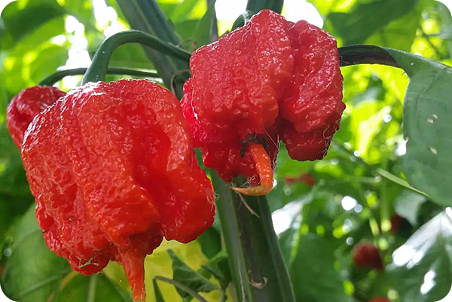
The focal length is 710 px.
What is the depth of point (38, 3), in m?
0.233
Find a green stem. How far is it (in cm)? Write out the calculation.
Pixel: (83, 70)
Edge pixels: (38, 84), (157, 73)
Size in pixels = sqrt((157 - 38)^2 + (84 - 73)^2) = 120 px
Real size ≈ 2.9 cm
Distance = focal length * real size / size in pixels = 710 * 2.9 / 120 = 17.2 cm
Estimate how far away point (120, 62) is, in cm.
20.8
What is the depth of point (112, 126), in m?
0.129
